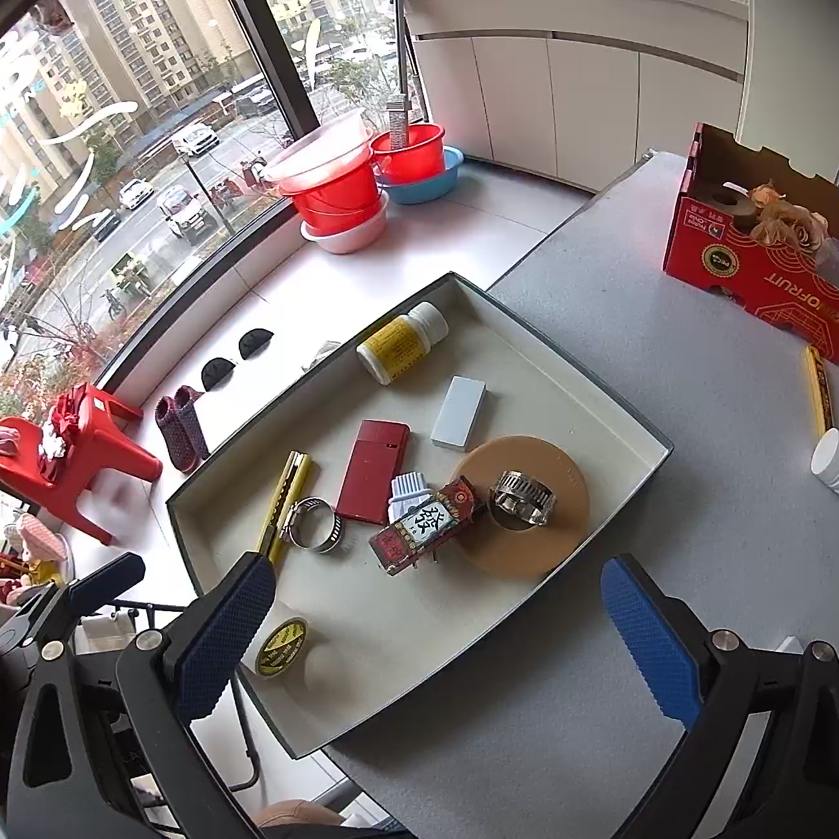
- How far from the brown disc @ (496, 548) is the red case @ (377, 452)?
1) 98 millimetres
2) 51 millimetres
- 1) 98 millimetres
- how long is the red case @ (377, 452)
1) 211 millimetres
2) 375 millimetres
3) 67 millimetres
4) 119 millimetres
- 3) 67 millimetres
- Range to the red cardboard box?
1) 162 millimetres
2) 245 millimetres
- 2) 245 millimetres
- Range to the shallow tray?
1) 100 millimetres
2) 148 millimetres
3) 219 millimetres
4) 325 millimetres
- 3) 219 millimetres
